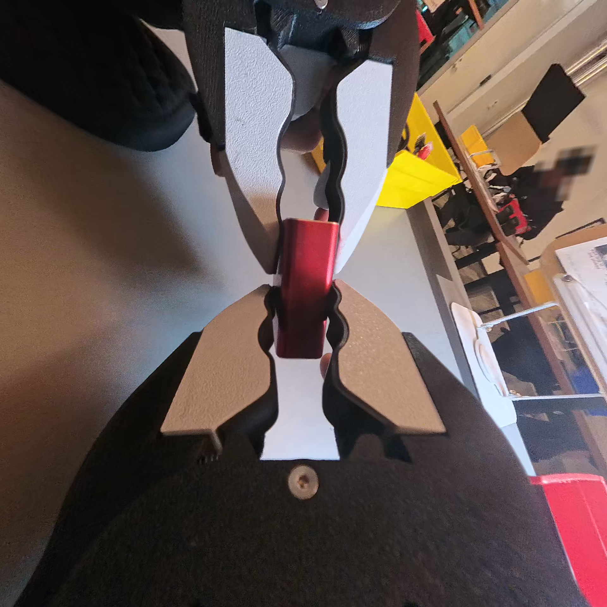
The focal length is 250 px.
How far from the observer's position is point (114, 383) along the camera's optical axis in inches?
5.14

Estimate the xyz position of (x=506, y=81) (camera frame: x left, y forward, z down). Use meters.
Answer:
(-3.028, 3.803, -3.316)

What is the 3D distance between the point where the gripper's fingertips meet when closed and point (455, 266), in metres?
0.600

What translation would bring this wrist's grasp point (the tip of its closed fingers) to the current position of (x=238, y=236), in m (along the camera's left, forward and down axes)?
(0.055, 0.073, -0.049)

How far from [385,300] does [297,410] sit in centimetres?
20.6

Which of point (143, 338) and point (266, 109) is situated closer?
point (266, 109)

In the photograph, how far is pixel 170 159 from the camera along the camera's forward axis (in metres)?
0.200

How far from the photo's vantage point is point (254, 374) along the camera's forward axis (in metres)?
0.077

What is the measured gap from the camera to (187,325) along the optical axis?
0.537 ft

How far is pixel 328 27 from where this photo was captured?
10.3 cm

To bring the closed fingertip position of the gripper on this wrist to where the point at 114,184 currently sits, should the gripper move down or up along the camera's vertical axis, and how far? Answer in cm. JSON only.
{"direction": "up", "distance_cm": 6.9}

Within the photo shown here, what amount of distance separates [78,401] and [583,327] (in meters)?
0.567

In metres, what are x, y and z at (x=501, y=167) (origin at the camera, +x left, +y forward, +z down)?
(-1.351, 1.737, -0.930)

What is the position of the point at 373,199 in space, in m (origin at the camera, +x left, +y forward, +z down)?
(-0.034, 0.123, -0.050)

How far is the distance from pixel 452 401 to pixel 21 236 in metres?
0.200

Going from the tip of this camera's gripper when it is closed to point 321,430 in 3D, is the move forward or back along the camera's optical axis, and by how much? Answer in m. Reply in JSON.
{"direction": "forward", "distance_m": 0.057}

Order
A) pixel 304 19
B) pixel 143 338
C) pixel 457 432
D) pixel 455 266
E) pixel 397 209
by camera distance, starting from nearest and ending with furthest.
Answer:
pixel 457 432 → pixel 304 19 → pixel 143 338 → pixel 397 209 → pixel 455 266

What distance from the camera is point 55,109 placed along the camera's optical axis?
156 mm

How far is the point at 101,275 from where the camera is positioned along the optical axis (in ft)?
0.471

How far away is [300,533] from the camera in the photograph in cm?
4.3

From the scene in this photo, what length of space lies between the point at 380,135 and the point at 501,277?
1.824m

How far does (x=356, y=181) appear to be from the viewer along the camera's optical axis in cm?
11.8

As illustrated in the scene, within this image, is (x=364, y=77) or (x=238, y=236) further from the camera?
(x=238, y=236)

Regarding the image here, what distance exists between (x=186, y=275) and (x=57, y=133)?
0.363 ft

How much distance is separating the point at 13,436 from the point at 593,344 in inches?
23.05

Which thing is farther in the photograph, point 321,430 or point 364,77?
point 321,430

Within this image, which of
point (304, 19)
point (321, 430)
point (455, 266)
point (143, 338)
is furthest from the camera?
point (455, 266)
